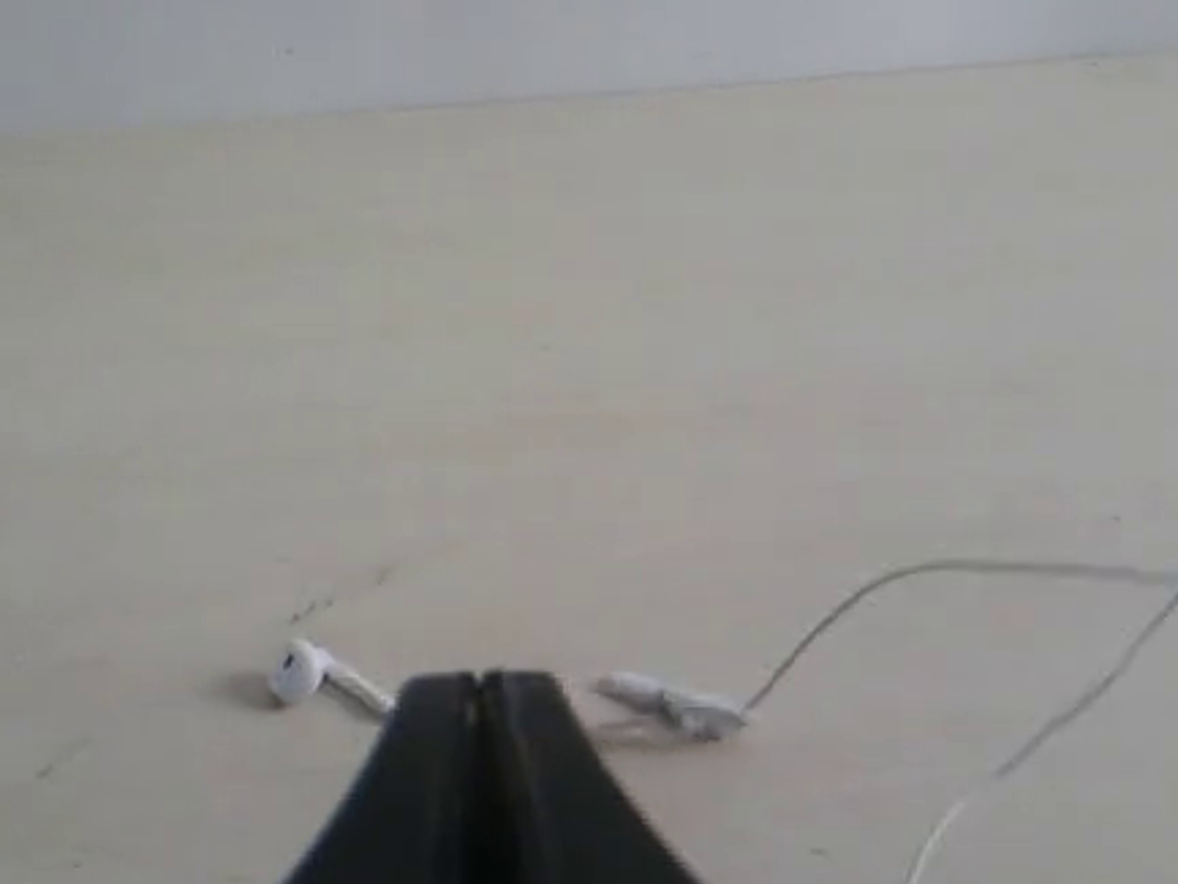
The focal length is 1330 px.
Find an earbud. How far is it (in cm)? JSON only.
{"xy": [695, 714], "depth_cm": 34.3}
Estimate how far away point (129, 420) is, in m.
0.463
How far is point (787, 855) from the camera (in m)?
0.308
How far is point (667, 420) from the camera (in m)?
0.447
